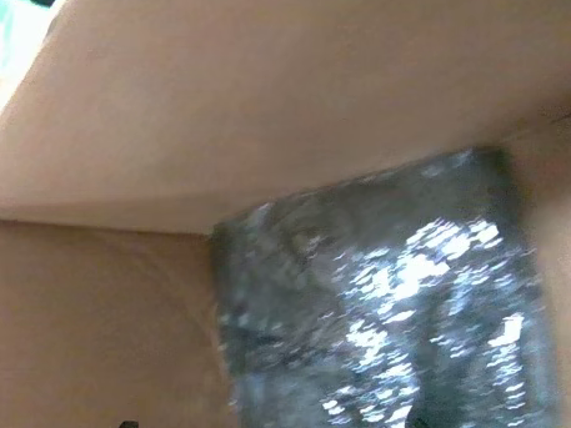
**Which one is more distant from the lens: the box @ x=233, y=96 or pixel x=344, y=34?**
the box @ x=233, y=96

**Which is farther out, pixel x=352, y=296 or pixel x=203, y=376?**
pixel x=203, y=376

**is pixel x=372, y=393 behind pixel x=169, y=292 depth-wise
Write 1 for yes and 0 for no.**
0

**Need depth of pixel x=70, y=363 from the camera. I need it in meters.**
0.216 meters

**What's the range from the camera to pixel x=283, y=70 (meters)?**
0.129 meters

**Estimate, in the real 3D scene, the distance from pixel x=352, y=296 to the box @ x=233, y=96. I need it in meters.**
0.112 meters

